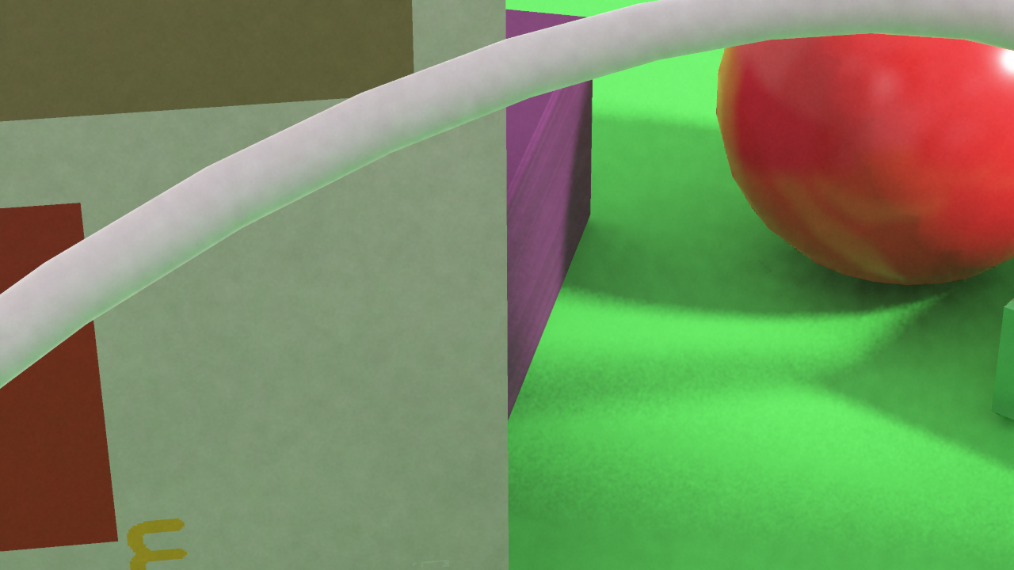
farther from camera: pixel (728, 123) or pixel (623, 12)?
Pixel (728, 123) sits farther back.

how far between pixel (728, 123) and pixel (953, 42)
A rough figure will do.
They're about 5 centimetres apart.

What is the direct line distance between pixel (953, 390) and pixel (623, 12)? A rough figure will do.
They're about 19 centimetres apart.

How far apart are pixel (469, 460) and pixel (632, 420) in real space, point to point? A rough figure will do.
Straight line: 9 centimetres.

Depth to pixel (469, 460), please. A rough figure will do.
It's 40 centimetres away.

Say the depth of pixel (953, 42). A rough figure will do.
It's about 48 centimetres away.

